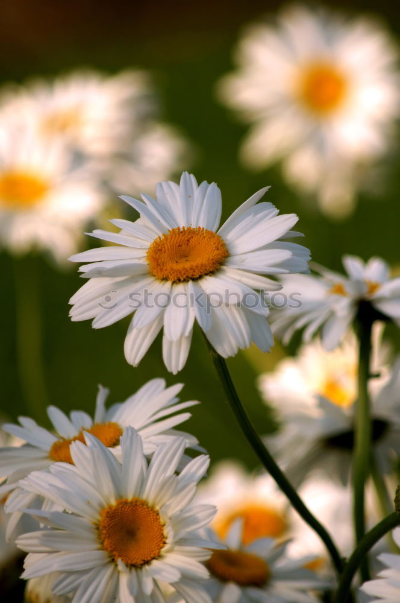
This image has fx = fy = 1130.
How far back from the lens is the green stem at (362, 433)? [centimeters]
I'd estimate 32 centimeters.
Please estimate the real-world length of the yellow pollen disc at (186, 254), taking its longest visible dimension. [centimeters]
Around 2 centimeters, longest side.
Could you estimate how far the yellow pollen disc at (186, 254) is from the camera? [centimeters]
30 centimeters or so.
